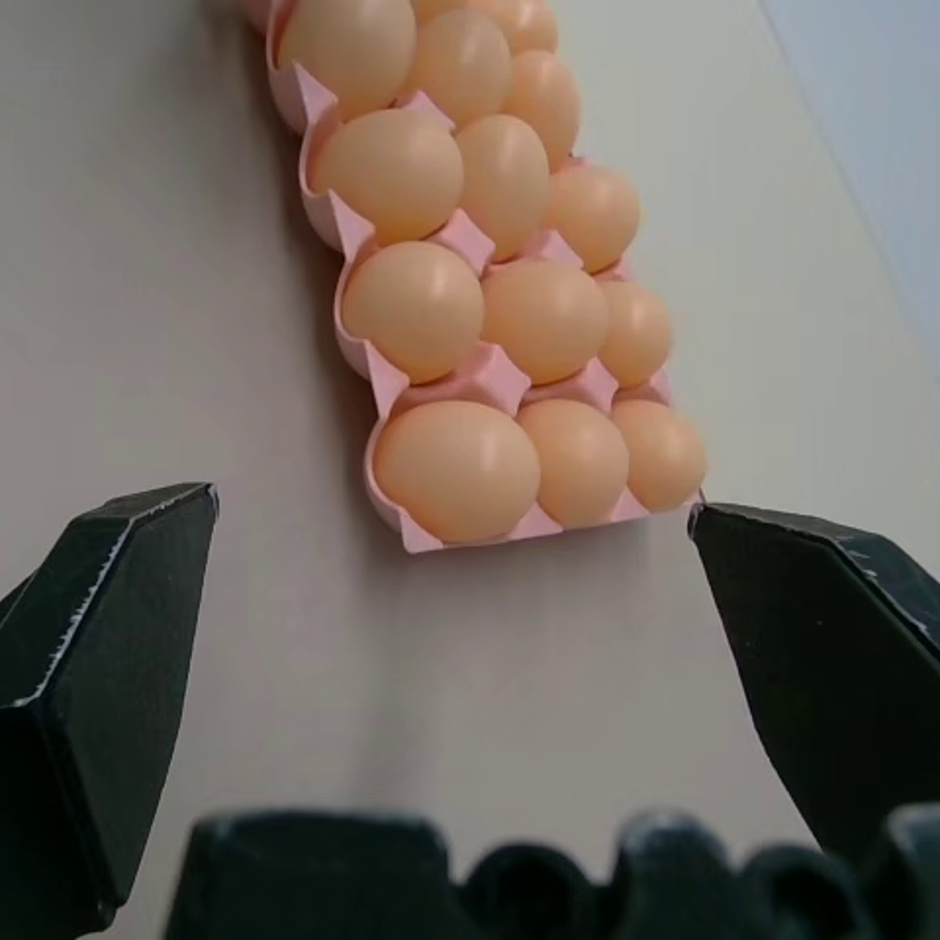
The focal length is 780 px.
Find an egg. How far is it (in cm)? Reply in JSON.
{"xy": [453, 461], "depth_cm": 20.5}
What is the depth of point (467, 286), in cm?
21.7
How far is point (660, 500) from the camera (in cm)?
25.4
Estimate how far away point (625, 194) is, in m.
0.281
